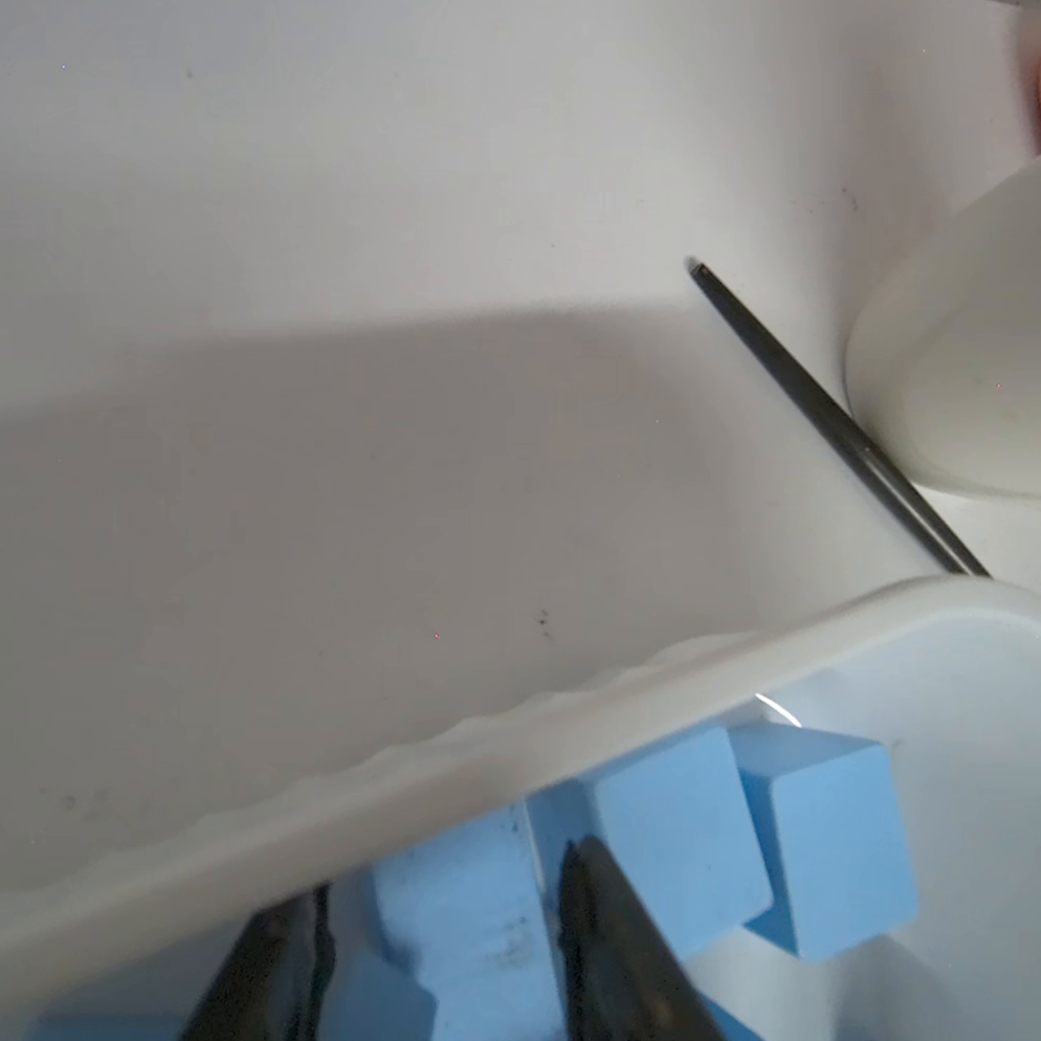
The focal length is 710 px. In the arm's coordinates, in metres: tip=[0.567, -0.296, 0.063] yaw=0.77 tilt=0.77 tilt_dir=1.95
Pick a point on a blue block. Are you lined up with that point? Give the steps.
Blue block: pixel (815, 779)
Where the gripper would land if lowered straight down: (393, 828)
Gap right in the image ≈ 0.074 m
Gap up in the image ≈ 0.005 m
Image right, in the arm's axes = (cos(yaw), sin(yaw)) = (cos(0.77), sin(0.77)) = (0.718, 0.696)
Image up, in the arm's axes = (-sin(yaw), cos(yaw)) = (-0.696, 0.718)
Move = gap right * image right + gap up * image up = 0.074 * (0.718, 0.696) + 0.005 * (-0.696, 0.718) = (0.050, 0.055) m
Target = tip + move = (0.567, -0.296) + (0.050, 0.055) = (0.617, -0.241) m
Length of the move = sqrt(0.050^2 + 0.055^2) = 0.074 m
Lined up (within 0.02 m)? 0.074 >= 0.02, so no
